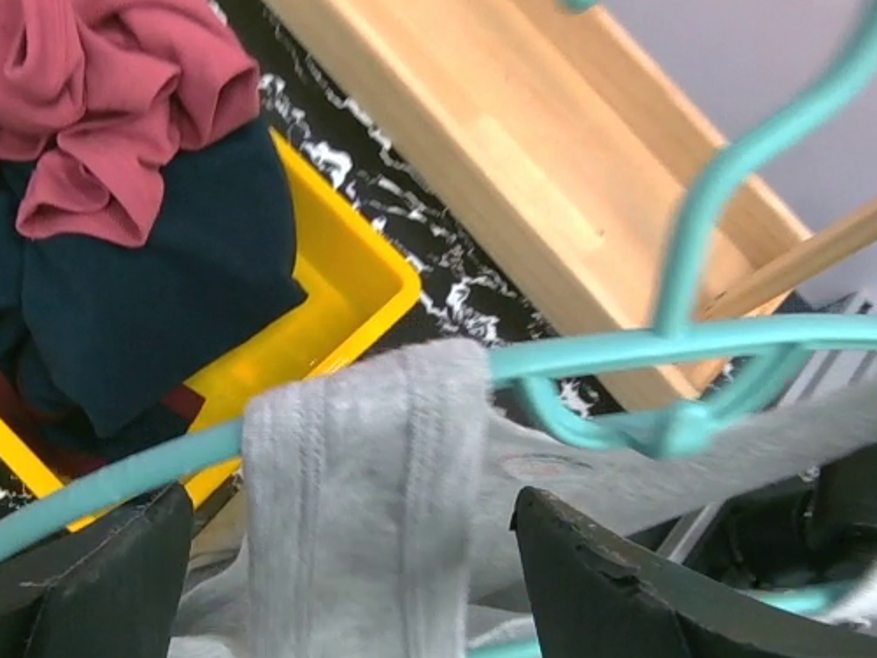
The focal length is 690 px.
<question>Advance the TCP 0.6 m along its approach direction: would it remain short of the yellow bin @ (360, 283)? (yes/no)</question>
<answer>No.</answer>
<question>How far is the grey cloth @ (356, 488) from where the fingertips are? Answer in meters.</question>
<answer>0.018</answer>
